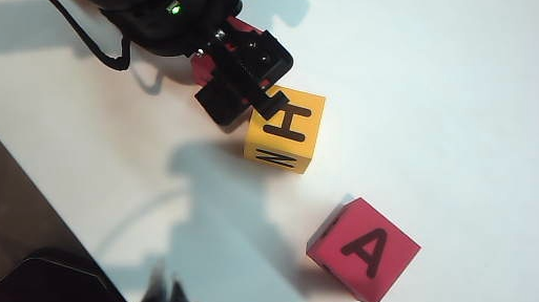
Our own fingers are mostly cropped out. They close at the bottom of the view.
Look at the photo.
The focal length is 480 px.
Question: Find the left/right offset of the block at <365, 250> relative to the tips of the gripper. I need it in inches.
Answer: right by 4 in

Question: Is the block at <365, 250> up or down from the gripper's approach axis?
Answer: down

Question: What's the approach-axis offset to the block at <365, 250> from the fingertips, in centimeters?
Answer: 16 cm

